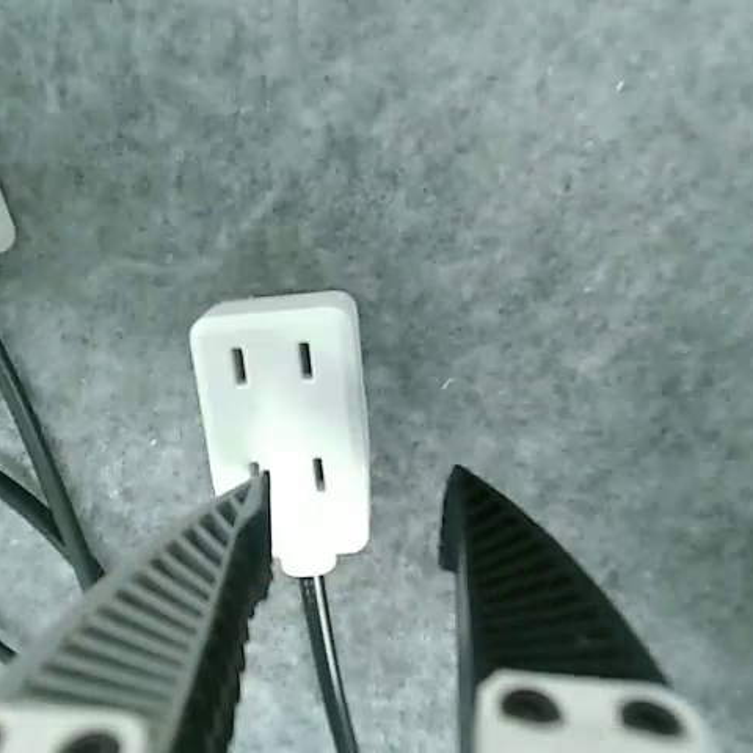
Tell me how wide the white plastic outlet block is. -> roughly 3.4 cm
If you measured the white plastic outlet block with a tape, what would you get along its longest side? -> around 6.2 cm
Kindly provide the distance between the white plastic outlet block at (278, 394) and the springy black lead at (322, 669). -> roughly 7.9 cm
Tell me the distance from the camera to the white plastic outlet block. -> Around 14.3 cm.
